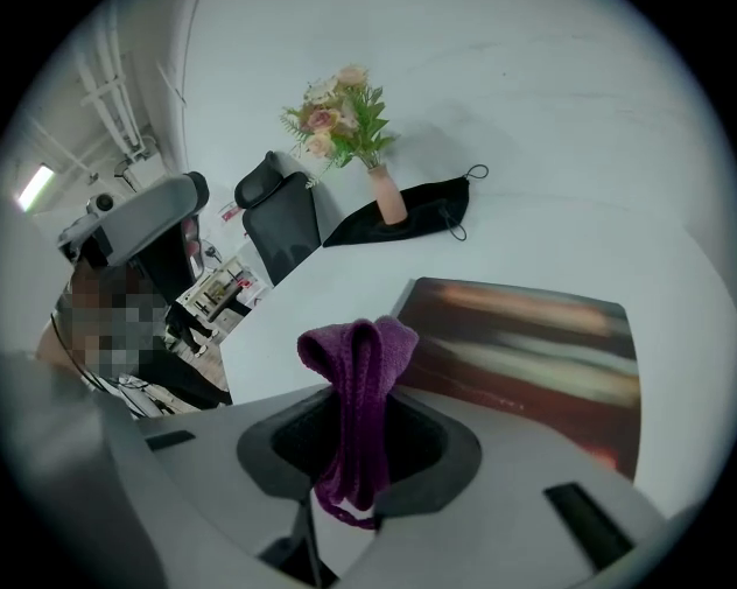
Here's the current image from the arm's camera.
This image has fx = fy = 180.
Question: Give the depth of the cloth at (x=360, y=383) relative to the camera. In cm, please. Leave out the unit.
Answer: 8.6

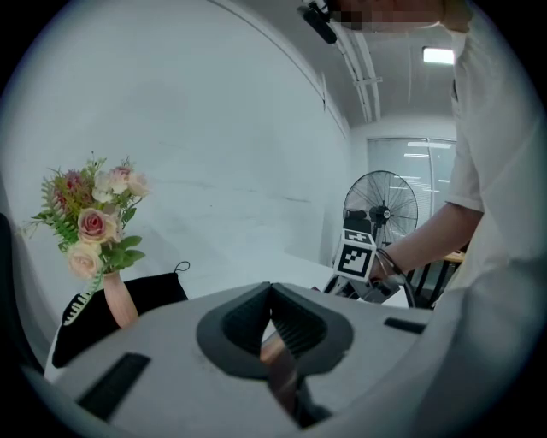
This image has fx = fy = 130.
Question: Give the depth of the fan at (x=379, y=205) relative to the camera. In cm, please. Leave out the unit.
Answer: 96.0

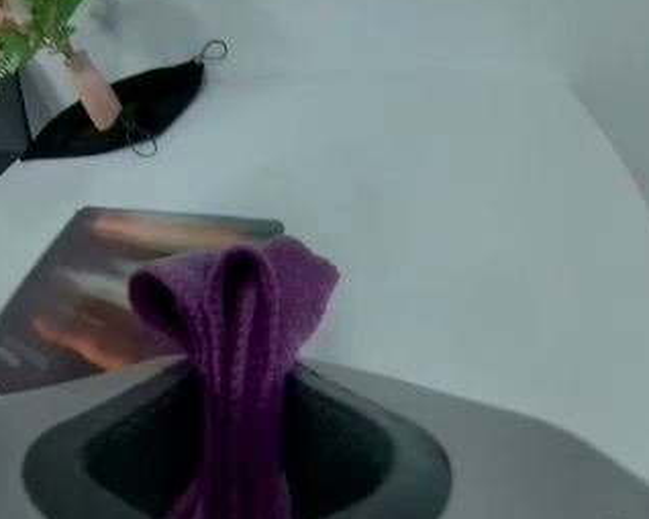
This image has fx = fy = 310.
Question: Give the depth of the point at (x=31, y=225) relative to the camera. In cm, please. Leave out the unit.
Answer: 26.7

